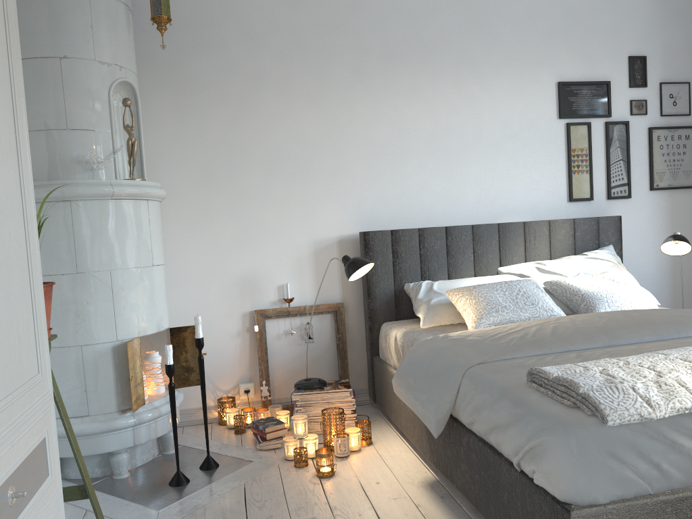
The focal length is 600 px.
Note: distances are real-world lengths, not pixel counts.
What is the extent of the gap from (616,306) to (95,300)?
2493 mm

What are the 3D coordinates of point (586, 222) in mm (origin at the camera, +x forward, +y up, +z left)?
(3726, 297, -1498)

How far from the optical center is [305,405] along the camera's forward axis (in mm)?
3152

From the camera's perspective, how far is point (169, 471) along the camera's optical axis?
2761 mm

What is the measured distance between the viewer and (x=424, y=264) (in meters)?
3.53

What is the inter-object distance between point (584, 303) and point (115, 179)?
2339mm

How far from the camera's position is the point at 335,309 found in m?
3.57

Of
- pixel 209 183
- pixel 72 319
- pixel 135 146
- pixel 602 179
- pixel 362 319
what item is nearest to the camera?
pixel 72 319

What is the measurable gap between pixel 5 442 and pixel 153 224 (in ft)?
6.75

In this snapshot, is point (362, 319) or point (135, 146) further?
point (362, 319)

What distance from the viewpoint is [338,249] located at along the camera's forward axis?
3.59 metres

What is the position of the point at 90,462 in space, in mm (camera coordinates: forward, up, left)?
(2724, -873, 1163)

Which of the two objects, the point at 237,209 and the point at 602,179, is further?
the point at 602,179

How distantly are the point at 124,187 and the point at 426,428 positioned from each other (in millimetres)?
1698

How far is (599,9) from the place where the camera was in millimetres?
3848

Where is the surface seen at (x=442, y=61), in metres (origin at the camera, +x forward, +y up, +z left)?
(3.66, 1.27, -0.59)

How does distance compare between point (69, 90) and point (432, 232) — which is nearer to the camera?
point (69, 90)

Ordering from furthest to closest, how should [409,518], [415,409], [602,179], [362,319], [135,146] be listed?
[602,179] > [362,319] > [135,146] > [415,409] > [409,518]

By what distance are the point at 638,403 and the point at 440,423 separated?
800 mm

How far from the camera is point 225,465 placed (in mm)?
2797

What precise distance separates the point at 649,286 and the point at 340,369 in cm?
218

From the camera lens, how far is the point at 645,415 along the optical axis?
1.55 m

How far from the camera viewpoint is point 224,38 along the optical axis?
11.1 feet
